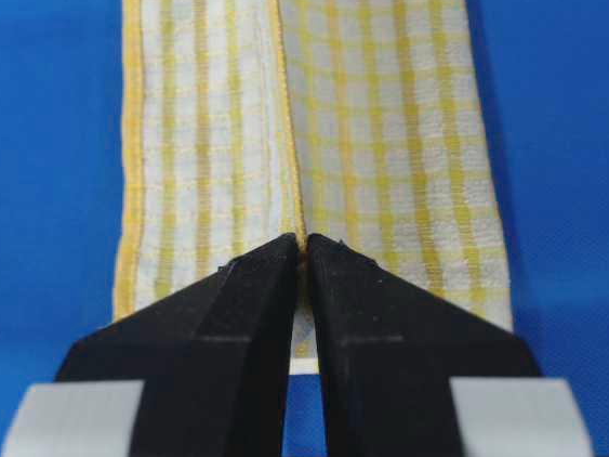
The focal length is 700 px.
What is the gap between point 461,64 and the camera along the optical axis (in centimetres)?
25.6

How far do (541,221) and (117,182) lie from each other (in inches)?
6.07

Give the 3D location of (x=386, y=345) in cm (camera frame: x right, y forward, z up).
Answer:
(1.0, 8.4, -1.4)

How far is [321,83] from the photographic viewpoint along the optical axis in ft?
0.83

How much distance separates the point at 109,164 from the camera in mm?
267

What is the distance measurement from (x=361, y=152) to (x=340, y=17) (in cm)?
5.3

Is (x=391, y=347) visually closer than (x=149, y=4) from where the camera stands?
Yes

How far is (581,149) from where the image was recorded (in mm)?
246

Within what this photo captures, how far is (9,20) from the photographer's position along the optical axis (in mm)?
289

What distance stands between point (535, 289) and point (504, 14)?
0.10 metres

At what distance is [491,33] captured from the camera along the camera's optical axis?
262mm

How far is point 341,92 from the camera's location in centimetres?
25.5

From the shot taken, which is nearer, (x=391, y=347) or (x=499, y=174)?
(x=391, y=347)

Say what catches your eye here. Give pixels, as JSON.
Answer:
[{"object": "hem", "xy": [288, 122]}]

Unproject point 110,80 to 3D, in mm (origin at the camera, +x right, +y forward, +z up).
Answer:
(-76, 277, 58)

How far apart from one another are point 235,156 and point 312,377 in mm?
83

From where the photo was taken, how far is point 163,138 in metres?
0.26

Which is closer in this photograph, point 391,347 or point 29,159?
point 391,347
